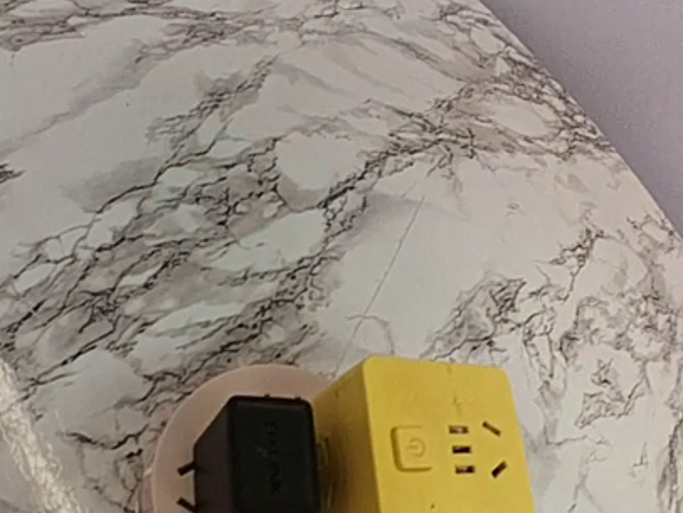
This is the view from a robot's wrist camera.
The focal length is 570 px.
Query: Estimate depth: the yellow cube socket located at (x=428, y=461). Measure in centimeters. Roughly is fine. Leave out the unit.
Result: 15
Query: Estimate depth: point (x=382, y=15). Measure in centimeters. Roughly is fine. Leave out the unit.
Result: 49
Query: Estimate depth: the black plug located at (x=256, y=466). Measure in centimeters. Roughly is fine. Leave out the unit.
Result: 14
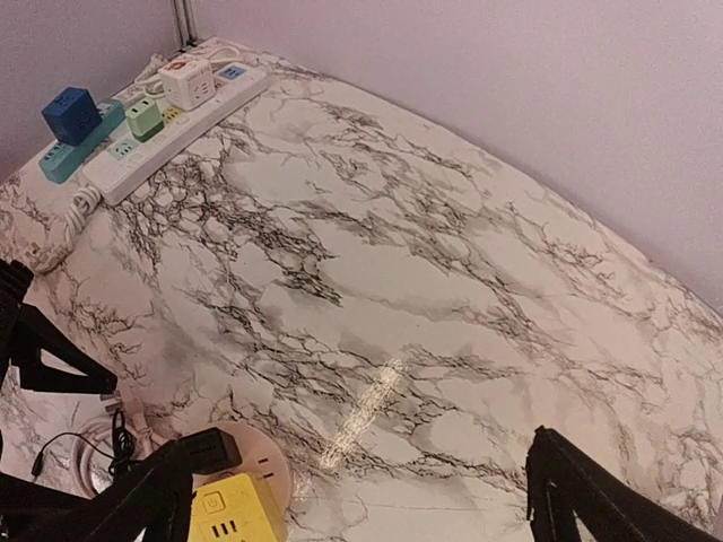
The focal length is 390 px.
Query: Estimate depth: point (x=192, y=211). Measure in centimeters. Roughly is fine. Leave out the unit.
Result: 43
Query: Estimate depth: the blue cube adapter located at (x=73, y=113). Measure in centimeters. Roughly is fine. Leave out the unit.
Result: 41
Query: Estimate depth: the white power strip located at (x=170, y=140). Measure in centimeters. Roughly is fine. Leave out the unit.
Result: 45
